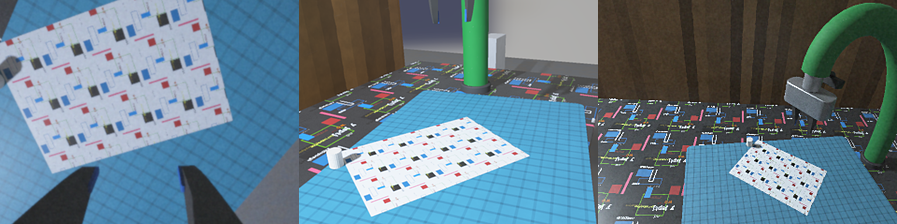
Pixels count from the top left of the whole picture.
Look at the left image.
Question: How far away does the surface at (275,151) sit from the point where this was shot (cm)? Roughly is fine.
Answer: About 40 centimetres

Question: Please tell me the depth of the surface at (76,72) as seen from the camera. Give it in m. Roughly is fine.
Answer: About 0.37 metres

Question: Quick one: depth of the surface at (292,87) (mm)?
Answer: About 369 millimetres

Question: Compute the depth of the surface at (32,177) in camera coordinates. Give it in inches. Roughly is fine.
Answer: About 17 inches

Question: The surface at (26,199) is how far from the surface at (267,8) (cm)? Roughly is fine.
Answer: About 47 centimetres

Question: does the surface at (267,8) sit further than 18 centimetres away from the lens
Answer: Yes

